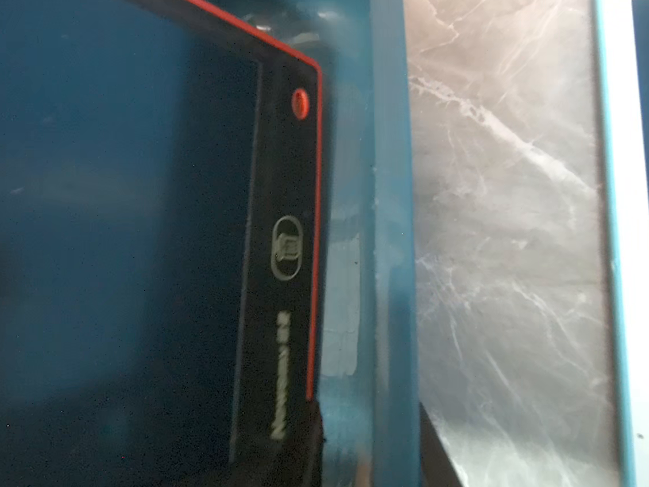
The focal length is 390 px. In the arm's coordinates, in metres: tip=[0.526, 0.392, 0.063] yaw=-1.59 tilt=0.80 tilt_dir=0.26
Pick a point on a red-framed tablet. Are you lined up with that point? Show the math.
Red-framed tablet: at (73, 138)
Going straight down, the gripper lands at: (398, 394)
Offset right in the image ≈ -0.072 m
Offset up in the image ≈ 0.065 m
Image right, in the arm's axes = (cos(yaw), sin(yaw)) = (cos(-1.59), sin(-1.59)) = (-0.019, -1.000)
Image up, in the arm's axes = (-sin(yaw), cos(yaw)) = (1.000, -0.019)
Move = offset right × image right + offset up × image up = -0.072 × (-0.019, -1.000) + 0.065 × (1.000, -0.019) = (0.066, 0.071) m
Goal = tip + move = (0.526, 0.392) + (0.066, 0.071) = (0.592, 0.463) m
Length of the move = √(0.066² + 0.071²) = 0.097 m
Lined up (within 0.02 m)? 0.097 ≥ 0.02, so no
